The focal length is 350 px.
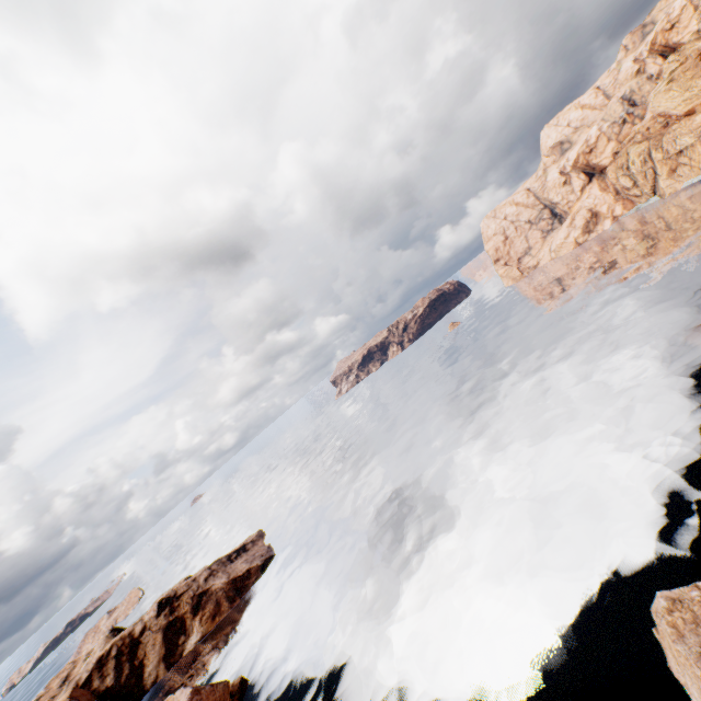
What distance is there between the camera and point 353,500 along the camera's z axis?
69.3m

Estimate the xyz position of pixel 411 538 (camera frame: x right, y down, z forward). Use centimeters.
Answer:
(796, 2460, 4591)

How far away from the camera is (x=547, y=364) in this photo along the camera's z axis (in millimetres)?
60531

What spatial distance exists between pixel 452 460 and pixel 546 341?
107 ft

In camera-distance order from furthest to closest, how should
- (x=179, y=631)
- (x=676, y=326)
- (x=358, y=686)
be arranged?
1. (x=179, y=631)
2. (x=676, y=326)
3. (x=358, y=686)

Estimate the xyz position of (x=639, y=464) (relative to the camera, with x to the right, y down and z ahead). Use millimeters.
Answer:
(26106, 10353, 31703)

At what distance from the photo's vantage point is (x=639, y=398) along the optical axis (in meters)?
38.7

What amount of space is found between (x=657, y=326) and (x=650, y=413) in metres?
18.6

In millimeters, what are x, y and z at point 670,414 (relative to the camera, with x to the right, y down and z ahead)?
(30992, 6198, 33906)

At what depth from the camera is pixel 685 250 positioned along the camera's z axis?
60594mm

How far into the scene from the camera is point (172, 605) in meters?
67.1

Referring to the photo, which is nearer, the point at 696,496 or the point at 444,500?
the point at 696,496

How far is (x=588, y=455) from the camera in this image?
121 ft

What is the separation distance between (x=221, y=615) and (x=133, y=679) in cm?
1703

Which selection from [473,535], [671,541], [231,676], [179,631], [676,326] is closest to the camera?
[671,541]

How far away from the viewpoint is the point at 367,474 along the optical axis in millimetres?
75250

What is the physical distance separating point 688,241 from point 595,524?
61.6 m

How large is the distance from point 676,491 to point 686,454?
13.4ft

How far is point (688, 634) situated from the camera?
749 inches

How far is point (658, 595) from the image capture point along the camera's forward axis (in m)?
21.0

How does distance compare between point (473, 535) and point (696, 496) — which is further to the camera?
point (473, 535)

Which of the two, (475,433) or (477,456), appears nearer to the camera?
(477,456)

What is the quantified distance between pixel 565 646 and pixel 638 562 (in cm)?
788
